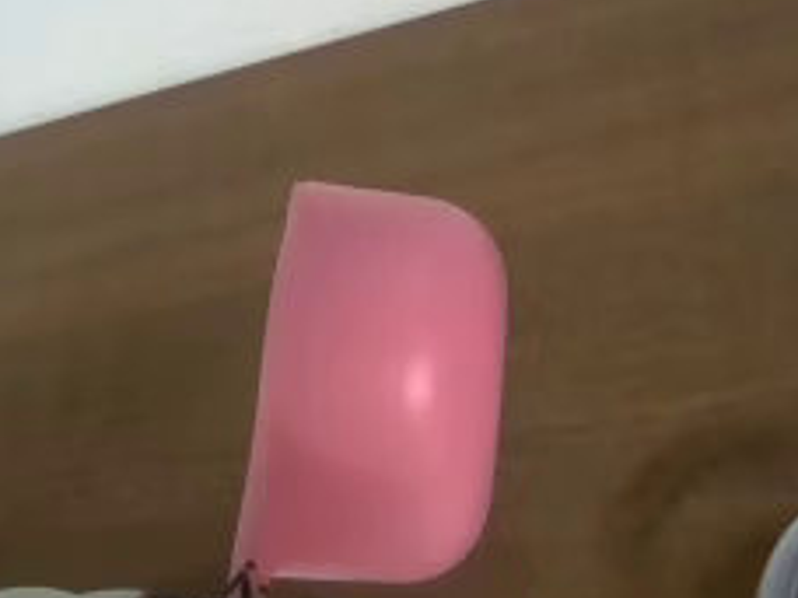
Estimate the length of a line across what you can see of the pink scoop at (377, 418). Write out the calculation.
Actual size ≈ 3.5 cm
Edges: (354, 578), (409, 197)
Size in the image = sqrt((409 - 354)^2 + (578 - 197)^2) = 385 px
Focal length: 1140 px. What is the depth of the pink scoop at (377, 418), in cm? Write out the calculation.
Depth = focal length * actual size / size in the image = 1140 * 3.5 / 385 = 10.4 cm
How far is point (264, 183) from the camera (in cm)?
53.8
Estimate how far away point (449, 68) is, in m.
0.54
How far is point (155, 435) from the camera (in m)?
0.47
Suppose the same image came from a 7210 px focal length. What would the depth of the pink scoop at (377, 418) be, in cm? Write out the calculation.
Depth = focal length * actual size / size in the image = 7210 * 3.5 / 385 = 65.5 cm
